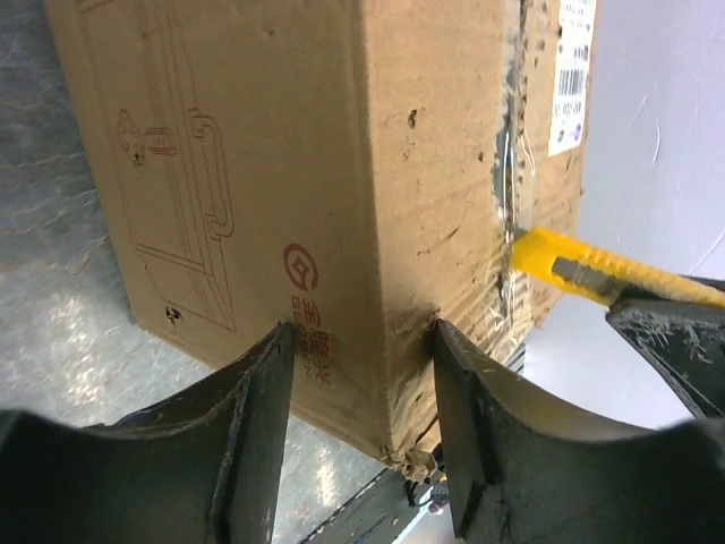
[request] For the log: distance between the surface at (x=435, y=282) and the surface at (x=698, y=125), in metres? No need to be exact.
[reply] Approximately 0.69 m.
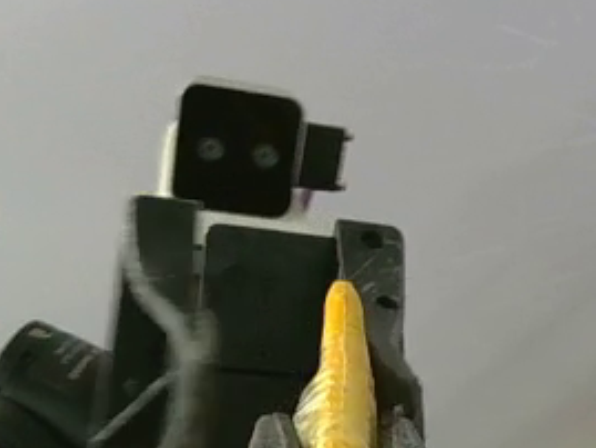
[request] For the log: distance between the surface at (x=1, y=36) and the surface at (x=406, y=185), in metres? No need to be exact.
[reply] Approximately 0.31 m.
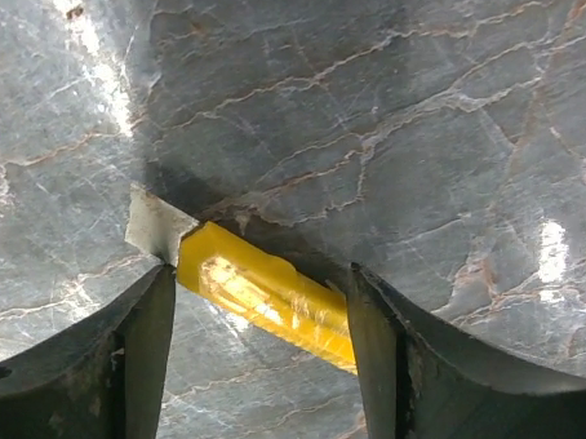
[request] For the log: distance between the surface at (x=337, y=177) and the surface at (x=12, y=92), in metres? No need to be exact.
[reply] Approximately 0.08 m.
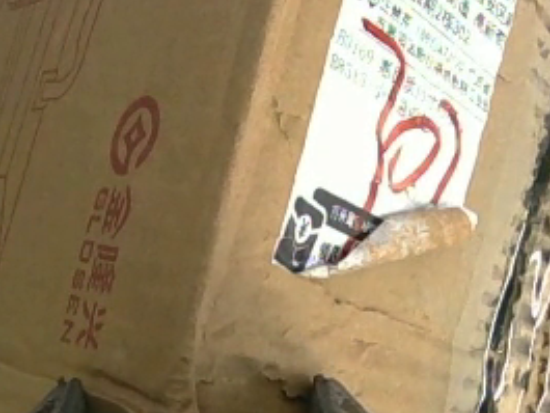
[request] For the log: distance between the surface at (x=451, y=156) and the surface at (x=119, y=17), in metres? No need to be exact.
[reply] Approximately 0.07 m.
